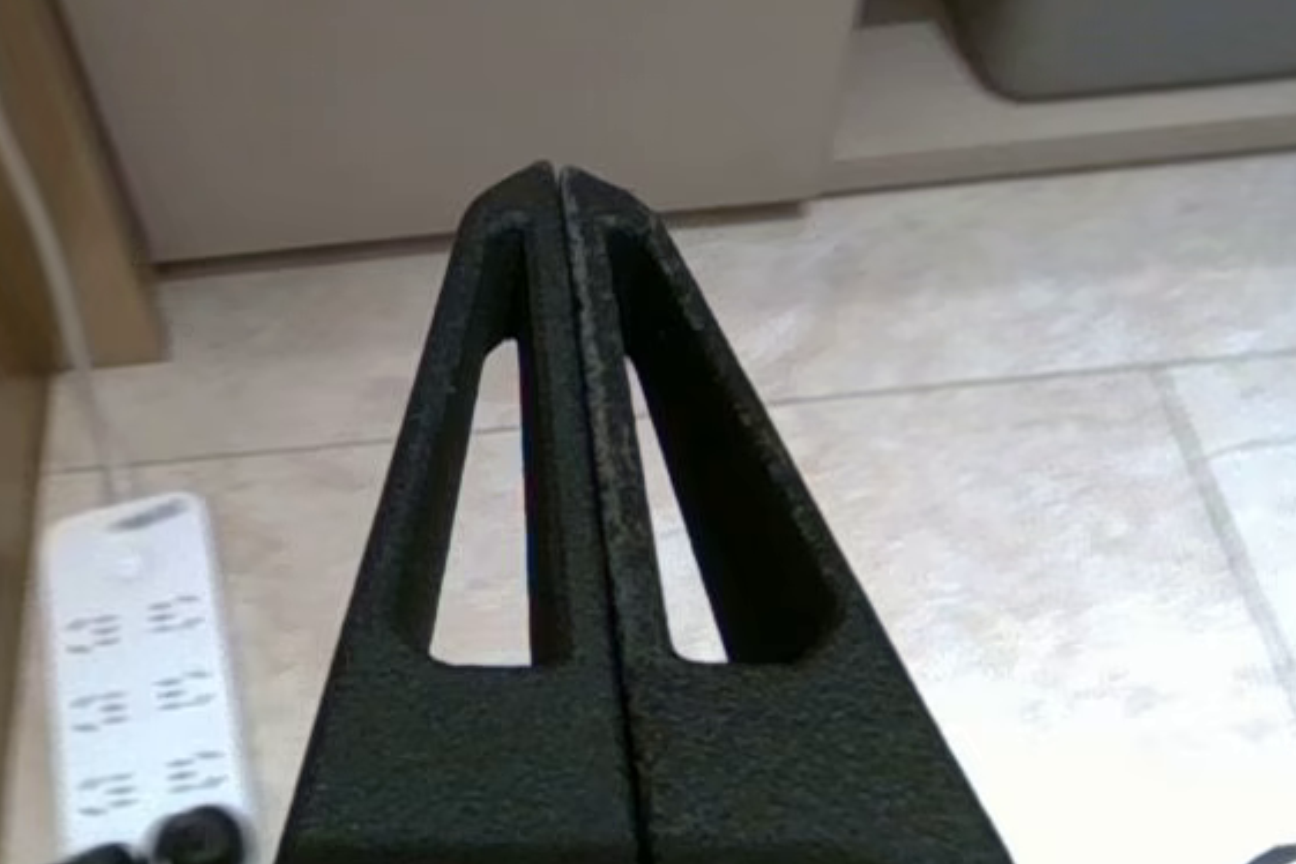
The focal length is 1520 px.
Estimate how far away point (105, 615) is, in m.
0.779
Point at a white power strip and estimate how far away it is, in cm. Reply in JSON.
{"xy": [144, 710], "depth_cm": 74.7}
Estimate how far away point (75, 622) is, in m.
0.780
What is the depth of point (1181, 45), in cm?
89.4
